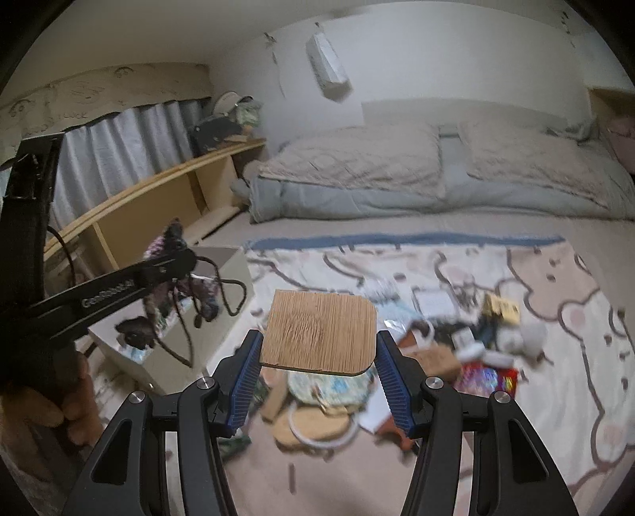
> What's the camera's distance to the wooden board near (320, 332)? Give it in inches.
About 4.5 in.
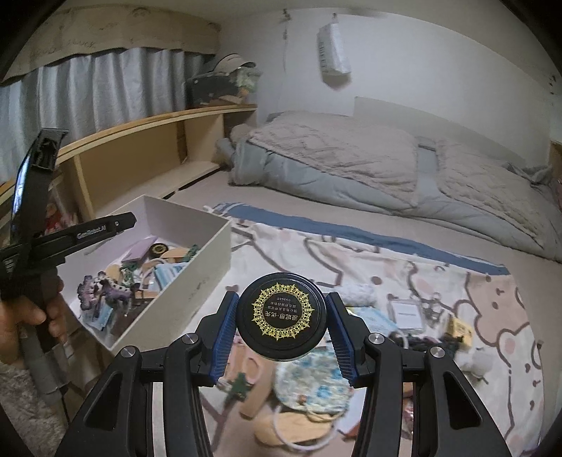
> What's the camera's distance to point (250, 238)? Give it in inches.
About 20.1 in.
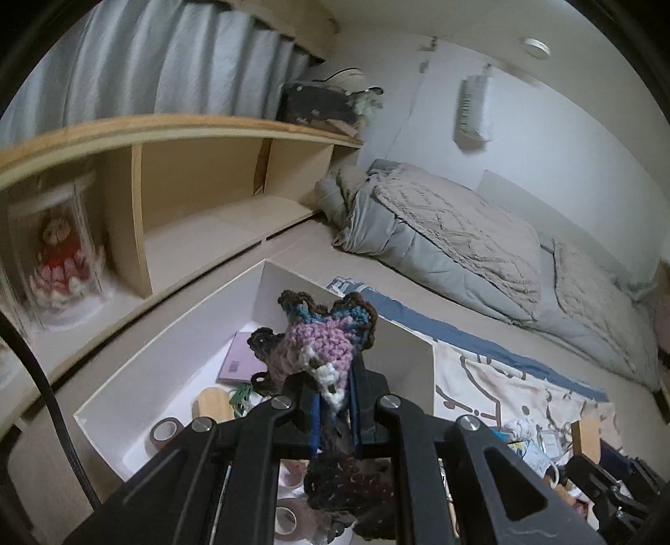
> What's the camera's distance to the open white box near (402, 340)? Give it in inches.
About 12.9 in.
